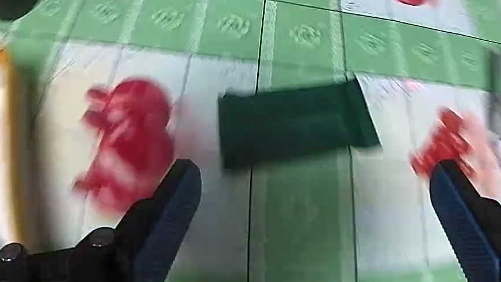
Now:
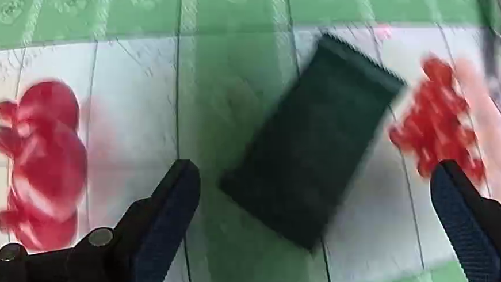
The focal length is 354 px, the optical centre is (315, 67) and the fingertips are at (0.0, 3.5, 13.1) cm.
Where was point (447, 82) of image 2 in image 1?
[456, 130]
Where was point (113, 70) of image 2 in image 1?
[203, 81]
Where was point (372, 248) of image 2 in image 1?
[389, 246]
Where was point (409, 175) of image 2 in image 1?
[422, 194]
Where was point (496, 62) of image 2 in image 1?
[496, 119]
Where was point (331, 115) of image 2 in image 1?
[369, 141]
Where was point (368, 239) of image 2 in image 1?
[387, 238]
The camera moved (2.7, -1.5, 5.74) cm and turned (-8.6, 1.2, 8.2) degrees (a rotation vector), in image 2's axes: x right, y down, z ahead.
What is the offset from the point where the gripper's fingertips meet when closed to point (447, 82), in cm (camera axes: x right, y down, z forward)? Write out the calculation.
Same point in image 1: (456, 130)
Lens distortion: too large to triangulate
Depth ≈ 20.0 cm
Right of the camera ≈ 7.8 cm
Down from the camera ≈ 0.9 cm
From the fingertips = (right, down, depth) - fingertips = (7.8, 0.9, 20.0) - (0.0, 3.5, 13.1) = (7.8, -2.6, 6.9) cm
Between the fingers? no
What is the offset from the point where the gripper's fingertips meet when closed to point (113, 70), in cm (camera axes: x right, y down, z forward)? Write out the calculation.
Same point in image 1: (203, 81)
Lens distortion: too large to triangulate
Depth ≈ 16.2 cm
Right of the camera ≈ -10.5 cm
Down from the camera ≈ 0.2 cm
From the fingertips = (right, down, depth) - fingertips = (-10.5, 0.2, 16.2) - (0.0, 3.5, 13.1) = (-10.5, -3.3, 3.1) cm
Between the fingers? no
